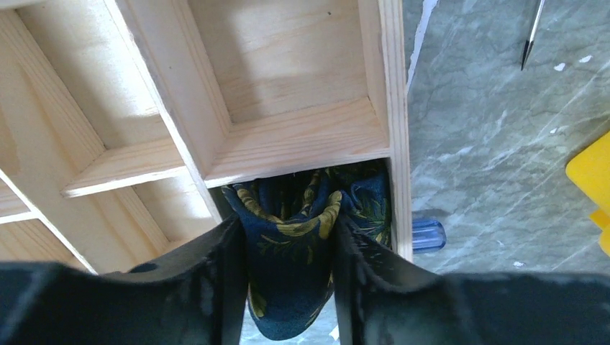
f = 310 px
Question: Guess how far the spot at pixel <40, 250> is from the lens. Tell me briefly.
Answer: About 21.6 cm.

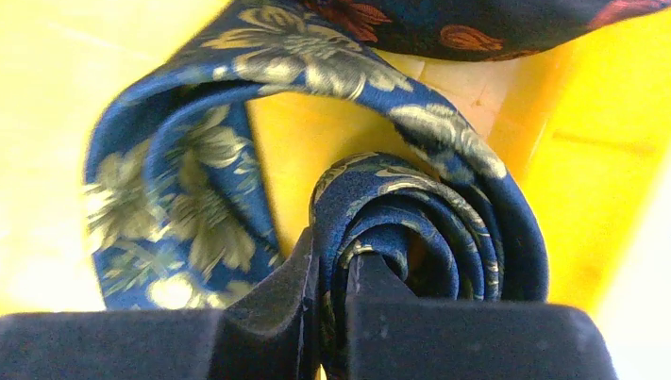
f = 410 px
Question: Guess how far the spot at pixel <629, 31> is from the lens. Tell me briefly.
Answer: About 13.4 cm.

